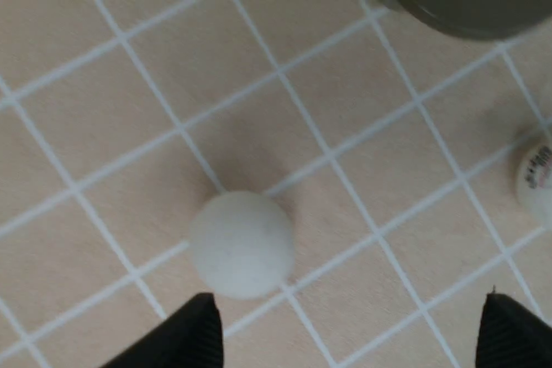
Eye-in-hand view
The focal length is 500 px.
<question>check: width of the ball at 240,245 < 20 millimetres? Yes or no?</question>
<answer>No.</answer>
